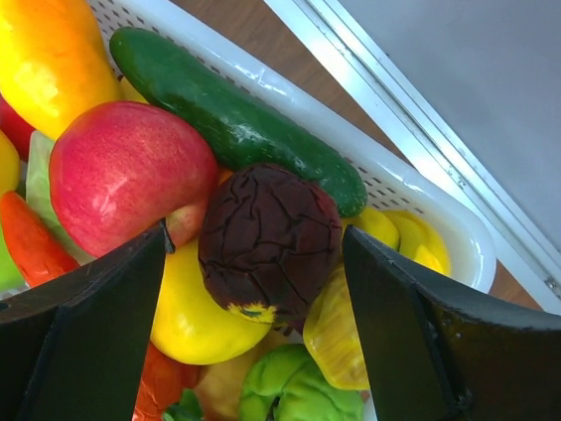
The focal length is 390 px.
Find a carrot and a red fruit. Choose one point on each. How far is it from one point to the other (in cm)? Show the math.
Carrot: at (40, 256), depth ≈ 19.5 cm
Red fruit: at (132, 167), depth ≈ 16.0 cm
Offset across the image ≈ 7.2 cm
Depth offset = 19.5 − 16.0 = 3.5 cm
Distance = √(offset across the image² + depth offset²) = √(7.2² + 3.5²) = 8.0 cm
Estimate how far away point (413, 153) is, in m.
0.33
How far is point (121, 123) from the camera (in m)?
0.16
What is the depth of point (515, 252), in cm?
34.4
